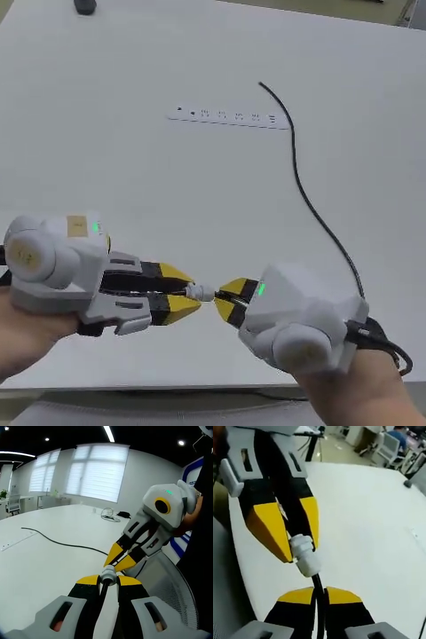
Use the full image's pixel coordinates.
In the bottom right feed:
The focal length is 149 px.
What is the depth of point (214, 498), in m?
0.566
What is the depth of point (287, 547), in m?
0.108
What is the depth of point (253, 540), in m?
0.309
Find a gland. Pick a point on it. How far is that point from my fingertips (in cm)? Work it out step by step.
Where the fingertips would meet: at (318, 583), depth ≈ 12.5 cm
Gland: at (303, 554), depth ≈ 11.0 cm
Forward = object depth − fingertip depth = 11.0 − 12.5 = -1.5 cm
Right of the fingertips ≈ -1.2 cm
Down from the fingertips ≈ -3.2 cm
Total distance = √(forward² + right² + down²) = √((-1.5)² + (-1.2)² + (-3.2)²) = 3.7 cm
